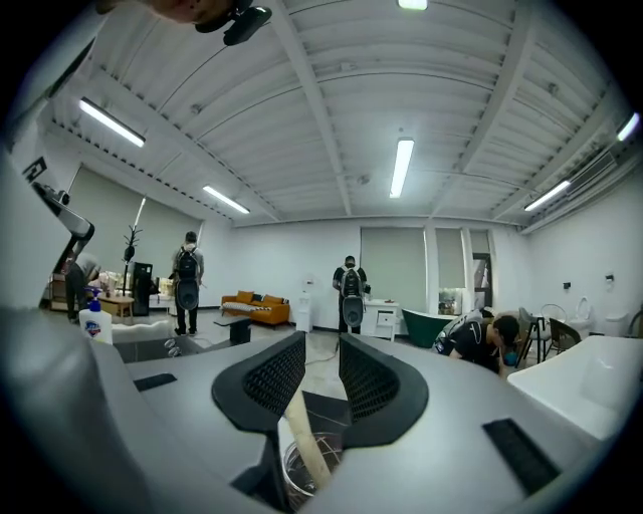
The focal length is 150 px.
Input: From this vantage point, how far off is point 328,337?
A: 6.0 ft
B: 9.5 ft
Output: B
Input: From this vantage point, how far off is point 267,230?
A: 13.4 ft
B: 28.8 ft
C: 133.3 ft
D: 61.9 ft
Output: A
Input: From this vantage point, how far off is point 209,234?
A: 12.0 ft
B: 7.4 ft
Output: A
Input: From this vantage point, how far off is point 203,214?
A: 11.3 ft
B: 5.3 ft
C: 2.5 ft
D: 23.8 ft
Output: A
Input: From this vantage point, how far off is point 399,215?
A: 10.1 ft
B: 30.5 ft
C: 17.5 ft
D: 5.8 ft
Output: A
Input: From this vantage point, how far off is point 242,235?
A: 7.7 ft
B: 14.0 ft
C: 4.3 ft
Output: B
Input: the depth at point 221,229?
A: 13.2 ft
B: 21.2 ft
Output: A
